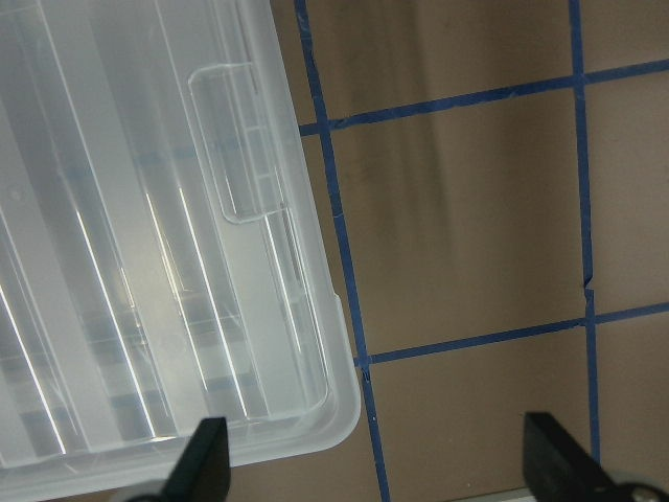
**Question:** is pixel (521, 84) further away than 8 inches from cam
**Answer:** Yes.

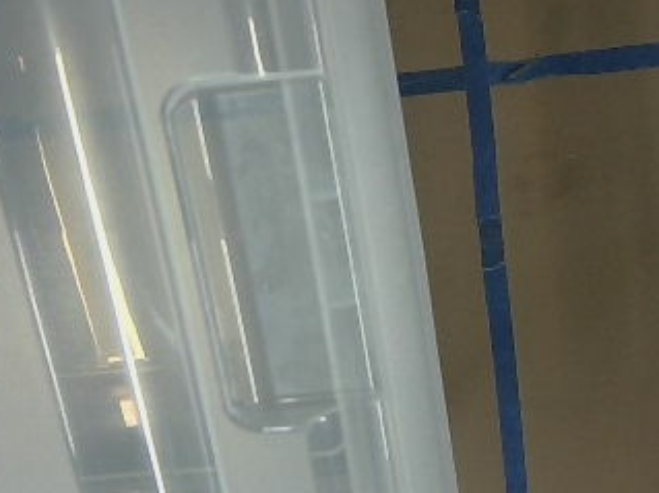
**Question:** is pixel (562, 161) further away than 20 inches from cam
**Answer:** No.

